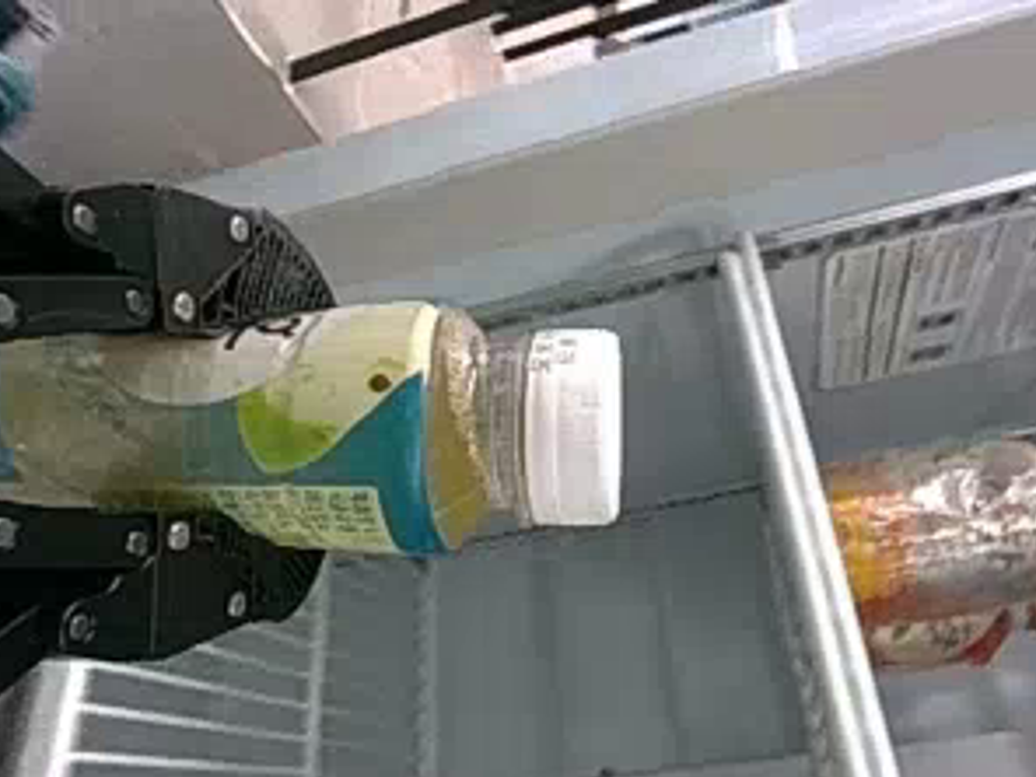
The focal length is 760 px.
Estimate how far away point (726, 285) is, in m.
0.294
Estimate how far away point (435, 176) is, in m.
0.288
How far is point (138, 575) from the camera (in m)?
0.129
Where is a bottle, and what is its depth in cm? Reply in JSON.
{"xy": [362, 428], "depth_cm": 13.9}
